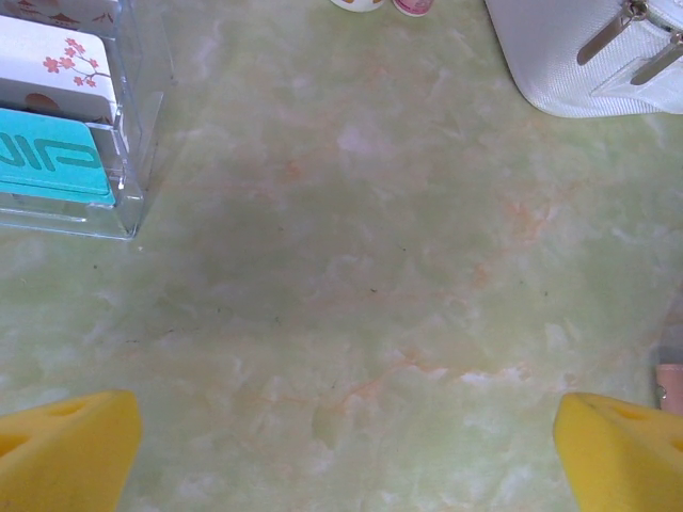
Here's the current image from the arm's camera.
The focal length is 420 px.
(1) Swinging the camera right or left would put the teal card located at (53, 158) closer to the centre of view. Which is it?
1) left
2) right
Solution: 1
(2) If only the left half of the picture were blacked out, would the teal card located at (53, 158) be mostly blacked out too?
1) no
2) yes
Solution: 2
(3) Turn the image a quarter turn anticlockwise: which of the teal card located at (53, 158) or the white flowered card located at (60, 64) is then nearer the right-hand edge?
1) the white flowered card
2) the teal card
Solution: 2
